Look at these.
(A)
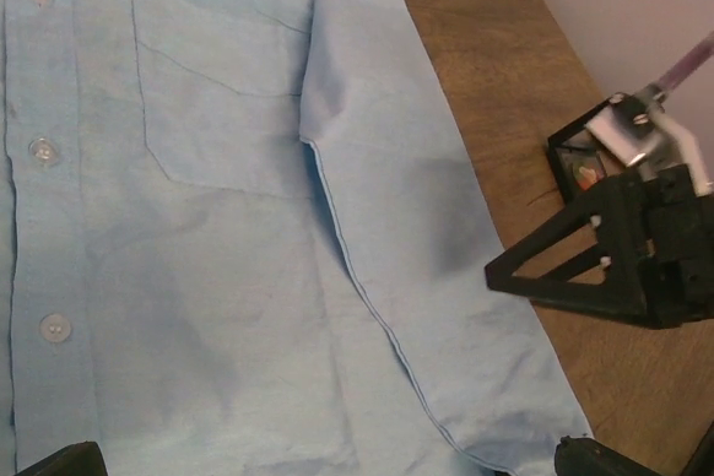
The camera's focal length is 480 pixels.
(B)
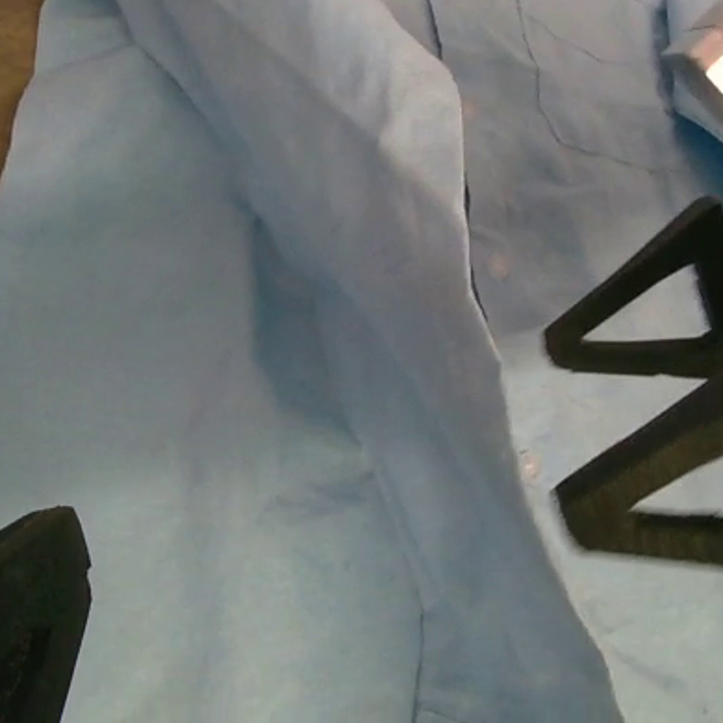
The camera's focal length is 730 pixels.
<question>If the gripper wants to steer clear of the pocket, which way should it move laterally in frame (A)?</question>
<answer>right</answer>
